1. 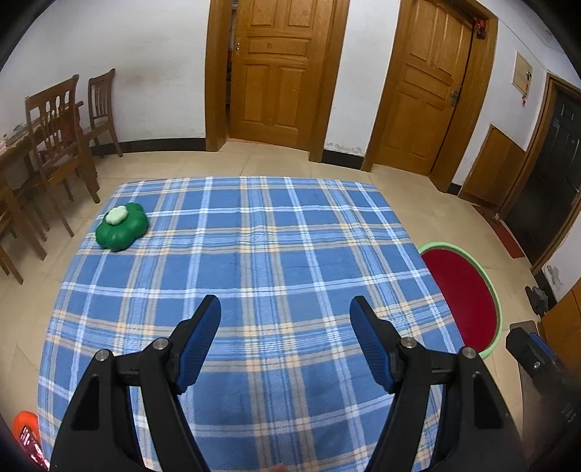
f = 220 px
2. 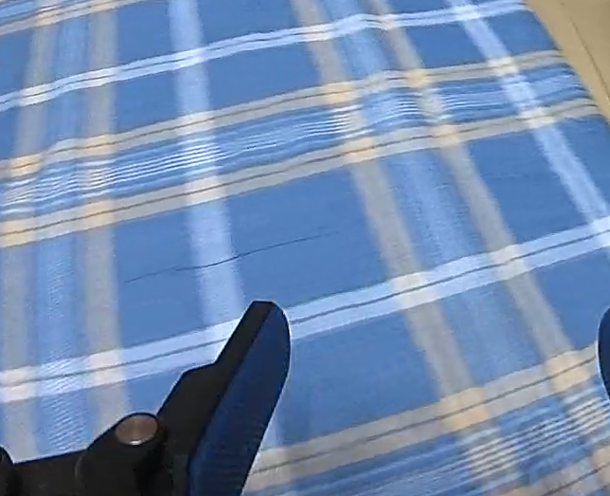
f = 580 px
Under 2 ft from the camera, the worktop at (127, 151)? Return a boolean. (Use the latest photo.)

true

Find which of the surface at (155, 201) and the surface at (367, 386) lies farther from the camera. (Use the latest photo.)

the surface at (155, 201)

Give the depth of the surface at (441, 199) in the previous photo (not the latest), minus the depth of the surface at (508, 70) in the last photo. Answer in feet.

4.7 ft

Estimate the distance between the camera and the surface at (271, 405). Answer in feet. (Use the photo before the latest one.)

0.5 ft

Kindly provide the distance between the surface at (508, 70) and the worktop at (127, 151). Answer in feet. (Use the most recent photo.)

0.6 ft

